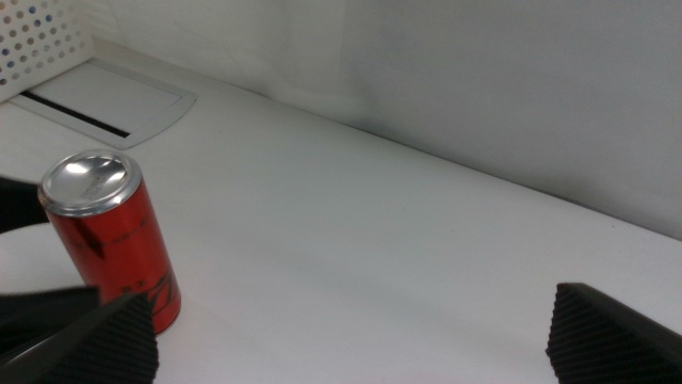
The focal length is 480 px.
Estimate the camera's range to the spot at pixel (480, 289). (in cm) That's 42.4 cm.
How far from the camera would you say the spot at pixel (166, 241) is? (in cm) Estimated at 44.7 cm.
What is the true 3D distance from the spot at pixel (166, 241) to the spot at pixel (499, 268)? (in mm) Approximately 307 mm.
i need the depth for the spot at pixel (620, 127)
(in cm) Depth: 46.0 cm.
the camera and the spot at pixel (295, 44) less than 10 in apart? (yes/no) no
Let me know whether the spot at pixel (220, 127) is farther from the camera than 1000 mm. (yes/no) no
